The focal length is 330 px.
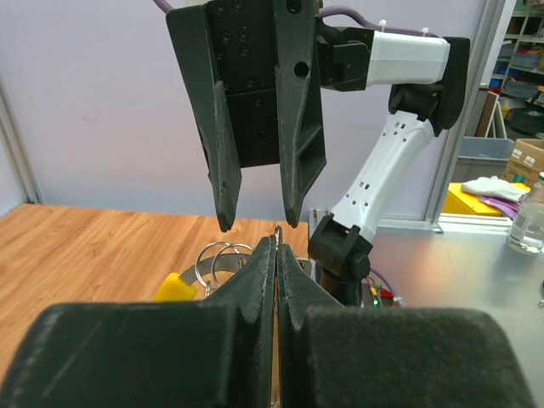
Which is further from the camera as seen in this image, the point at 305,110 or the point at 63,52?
the point at 63,52

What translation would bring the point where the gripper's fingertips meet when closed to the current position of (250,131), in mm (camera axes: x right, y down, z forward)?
(-17, -67, 64)

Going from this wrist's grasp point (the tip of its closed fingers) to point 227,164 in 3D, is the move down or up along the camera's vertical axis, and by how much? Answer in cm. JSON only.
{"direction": "up", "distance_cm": 4.1}

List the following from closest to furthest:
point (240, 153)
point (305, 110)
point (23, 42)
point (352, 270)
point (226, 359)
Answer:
point (226, 359)
point (305, 110)
point (240, 153)
point (352, 270)
point (23, 42)

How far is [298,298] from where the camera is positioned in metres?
0.082

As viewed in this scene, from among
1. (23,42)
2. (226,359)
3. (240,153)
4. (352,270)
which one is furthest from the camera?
(23,42)

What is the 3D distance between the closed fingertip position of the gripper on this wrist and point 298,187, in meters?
0.036

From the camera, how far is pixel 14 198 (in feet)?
2.688

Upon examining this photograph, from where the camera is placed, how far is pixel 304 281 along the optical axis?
0.095 m

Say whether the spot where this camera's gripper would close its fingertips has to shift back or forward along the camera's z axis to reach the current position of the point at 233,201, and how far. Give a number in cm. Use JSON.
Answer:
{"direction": "forward", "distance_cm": 2.4}

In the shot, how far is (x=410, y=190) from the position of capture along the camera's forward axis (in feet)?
2.581

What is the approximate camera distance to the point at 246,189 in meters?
0.826

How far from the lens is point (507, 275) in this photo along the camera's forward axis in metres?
0.642

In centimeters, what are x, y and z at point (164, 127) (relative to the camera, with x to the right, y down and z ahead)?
(-26.0, -18.4, 76.2)

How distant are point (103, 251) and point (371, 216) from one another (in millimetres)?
523

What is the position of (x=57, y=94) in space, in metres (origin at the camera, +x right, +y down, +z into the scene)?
(-0.497, -0.254, 0.742)

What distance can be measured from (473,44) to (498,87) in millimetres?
5681

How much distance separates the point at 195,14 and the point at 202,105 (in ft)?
0.156

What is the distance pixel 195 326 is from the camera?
3.3 centimetres

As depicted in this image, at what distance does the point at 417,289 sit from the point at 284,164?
0.533m

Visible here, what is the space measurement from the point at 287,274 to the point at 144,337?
0.070 meters

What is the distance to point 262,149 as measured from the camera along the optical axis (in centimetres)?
22.0

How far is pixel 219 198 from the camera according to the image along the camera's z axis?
162mm

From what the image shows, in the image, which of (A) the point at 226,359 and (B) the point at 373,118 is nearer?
(A) the point at 226,359

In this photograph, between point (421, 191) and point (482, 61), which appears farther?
point (421, 191)

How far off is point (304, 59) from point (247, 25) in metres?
0.040

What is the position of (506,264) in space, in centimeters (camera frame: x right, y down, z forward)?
(47.0, 11.9, 67.3)
